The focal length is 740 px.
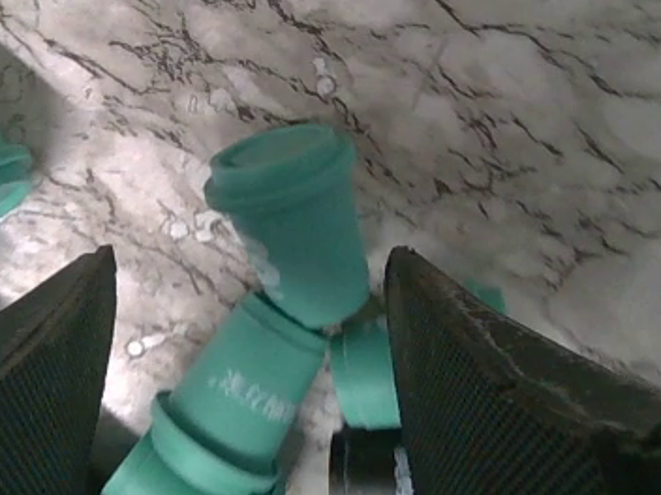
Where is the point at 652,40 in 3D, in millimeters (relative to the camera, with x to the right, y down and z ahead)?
(81, -53, 190)

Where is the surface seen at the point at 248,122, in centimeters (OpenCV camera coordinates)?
(-2.1, -3.2, 18.9)

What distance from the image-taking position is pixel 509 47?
0.617ft

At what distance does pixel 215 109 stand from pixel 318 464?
10.4cm

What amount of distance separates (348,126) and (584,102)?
6.1 centimetres

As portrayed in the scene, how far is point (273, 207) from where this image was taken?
6.40 inches

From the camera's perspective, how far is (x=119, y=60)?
0.183 m

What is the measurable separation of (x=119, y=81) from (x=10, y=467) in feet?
0.396

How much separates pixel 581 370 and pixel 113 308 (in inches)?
3.57

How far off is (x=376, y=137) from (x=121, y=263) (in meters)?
0.076

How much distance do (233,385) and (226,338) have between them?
0.011 meters

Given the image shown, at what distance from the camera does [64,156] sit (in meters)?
0.188

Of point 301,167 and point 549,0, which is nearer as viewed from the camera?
point 301,167

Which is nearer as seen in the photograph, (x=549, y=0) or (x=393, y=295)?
(x=393, y=295)

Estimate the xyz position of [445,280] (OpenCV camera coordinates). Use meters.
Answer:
(0.019, 0.005, 0.126)

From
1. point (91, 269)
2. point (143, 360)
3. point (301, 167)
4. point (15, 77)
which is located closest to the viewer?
point (91, 269)

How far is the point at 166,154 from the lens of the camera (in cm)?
19.0

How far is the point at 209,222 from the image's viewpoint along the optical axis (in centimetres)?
19.5

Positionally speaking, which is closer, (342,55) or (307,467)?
(342,55)

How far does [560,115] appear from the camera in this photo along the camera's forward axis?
0.634 ft

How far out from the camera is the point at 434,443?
107mm

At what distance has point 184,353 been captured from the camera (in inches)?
8.05

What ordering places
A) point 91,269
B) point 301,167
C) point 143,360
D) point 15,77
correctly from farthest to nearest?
point 143,360 > point 15,77 > point 301,167 > point 91,269
